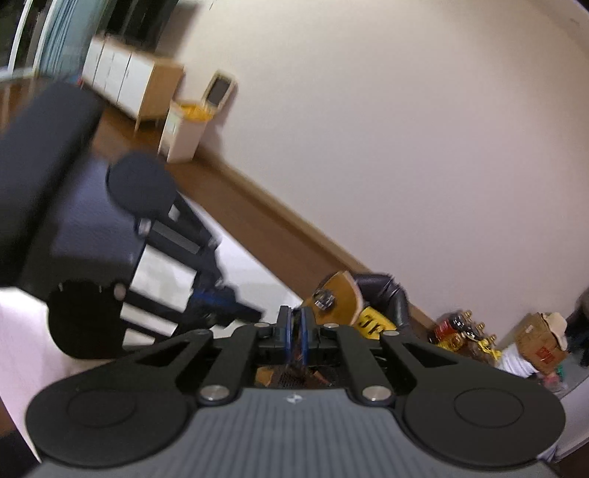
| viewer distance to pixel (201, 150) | 218 cm |
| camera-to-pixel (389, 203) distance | 172 cm |
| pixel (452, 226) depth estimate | 160 cm |
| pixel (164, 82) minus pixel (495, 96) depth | 74 cm |
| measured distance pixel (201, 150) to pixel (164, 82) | 74 cm |
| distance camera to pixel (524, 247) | 141 cm |
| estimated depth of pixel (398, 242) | 179 cm |
